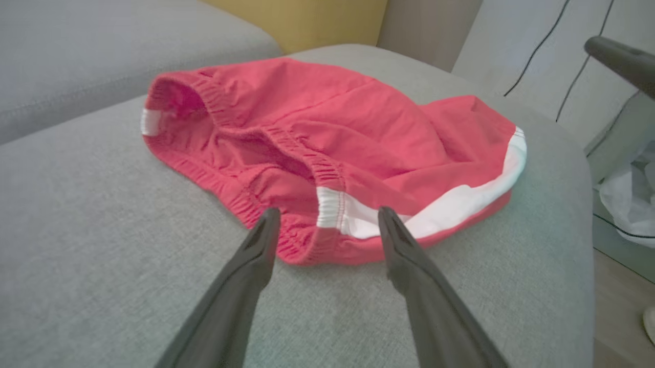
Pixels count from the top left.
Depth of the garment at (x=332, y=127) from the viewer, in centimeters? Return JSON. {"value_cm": 18}
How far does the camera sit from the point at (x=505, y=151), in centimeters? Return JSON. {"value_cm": 25}
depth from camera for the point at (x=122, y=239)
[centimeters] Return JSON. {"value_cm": 14}
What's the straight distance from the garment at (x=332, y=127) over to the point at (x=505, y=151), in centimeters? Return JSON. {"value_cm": 19}
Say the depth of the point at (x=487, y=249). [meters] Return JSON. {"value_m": 0.18}
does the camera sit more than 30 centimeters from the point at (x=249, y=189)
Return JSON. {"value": false}
